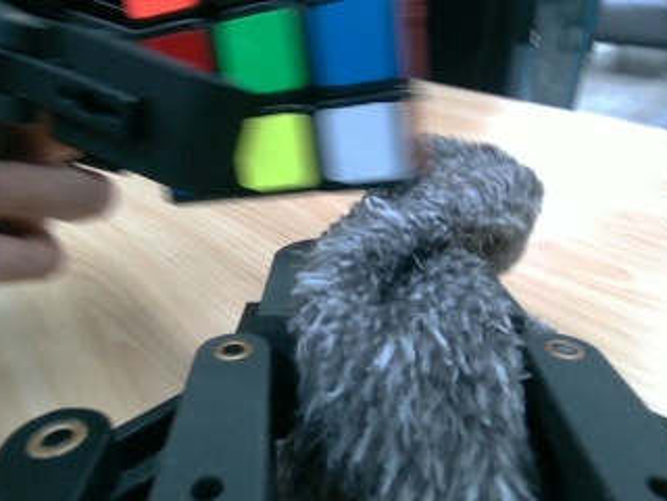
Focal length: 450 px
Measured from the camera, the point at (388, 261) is 0.079m away.
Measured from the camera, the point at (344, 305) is 0.073m away.
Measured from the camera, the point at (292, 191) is 0.095m away.
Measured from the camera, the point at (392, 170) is 0.091m away.
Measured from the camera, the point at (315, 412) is 0.067m away.
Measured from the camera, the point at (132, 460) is 0.065m away.
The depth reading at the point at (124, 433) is 0.066m.
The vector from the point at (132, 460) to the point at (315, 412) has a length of 0.027m.
